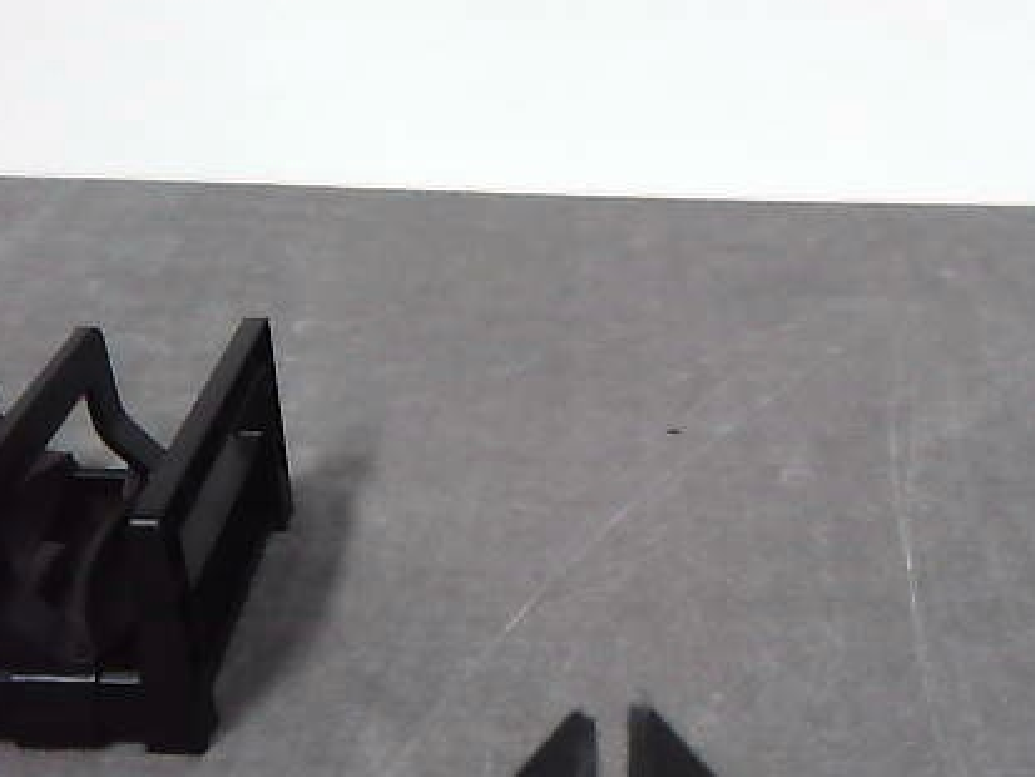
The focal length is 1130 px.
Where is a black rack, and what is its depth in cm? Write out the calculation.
Pixel: (26, 595)
Opposite edges: (37, 377), (37, 745)
Size in the image = 745 − 377 = 368 px
Physical size ≈ 10.5 cm
Depth = focal length × physical size / size in the image = 1130 × 10.5 / 368 = 32.2 cm
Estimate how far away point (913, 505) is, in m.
0.440
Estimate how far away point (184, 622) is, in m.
0.299
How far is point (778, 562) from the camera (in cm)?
40.3
